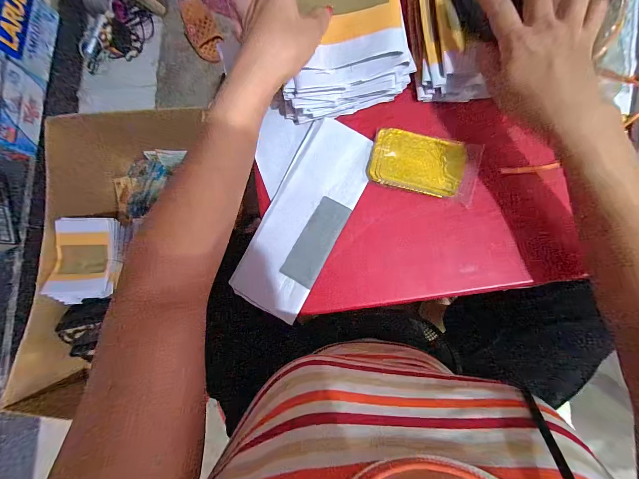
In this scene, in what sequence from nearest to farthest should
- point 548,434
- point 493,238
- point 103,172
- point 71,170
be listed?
point 548,434, point 493,238, point 71,170, point 103,172

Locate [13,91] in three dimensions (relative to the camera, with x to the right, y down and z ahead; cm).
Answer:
(-84.6, -41.1, 78.5)

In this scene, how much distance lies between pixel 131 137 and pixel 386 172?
92.3 centimetres

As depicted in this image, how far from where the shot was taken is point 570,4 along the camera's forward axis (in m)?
0.250

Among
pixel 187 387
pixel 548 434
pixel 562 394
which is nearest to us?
pixel 548 434

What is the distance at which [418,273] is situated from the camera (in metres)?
0.360

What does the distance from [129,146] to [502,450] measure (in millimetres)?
1105

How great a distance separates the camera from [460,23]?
32.8cm

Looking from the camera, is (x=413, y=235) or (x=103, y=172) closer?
(x=413, y=235)

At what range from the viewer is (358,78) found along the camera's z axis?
0.305m

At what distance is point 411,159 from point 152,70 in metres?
1.130

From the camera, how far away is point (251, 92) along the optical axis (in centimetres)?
23.2

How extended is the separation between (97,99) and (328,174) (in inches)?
42.64

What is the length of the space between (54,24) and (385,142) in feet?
4.011

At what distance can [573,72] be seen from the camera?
239mm

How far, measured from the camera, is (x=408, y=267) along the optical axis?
36.1cm

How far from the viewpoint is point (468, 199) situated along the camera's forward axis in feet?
1.089

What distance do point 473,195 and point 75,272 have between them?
90.7 centimetres

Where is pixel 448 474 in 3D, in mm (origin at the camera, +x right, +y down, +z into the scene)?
(71, 130, 158)

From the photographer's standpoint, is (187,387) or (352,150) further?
(352,150)

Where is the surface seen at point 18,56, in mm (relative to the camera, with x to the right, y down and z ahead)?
(-845, -514, 797)

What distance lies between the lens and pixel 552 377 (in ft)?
1.266

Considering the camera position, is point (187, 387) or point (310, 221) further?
point (310, 221)
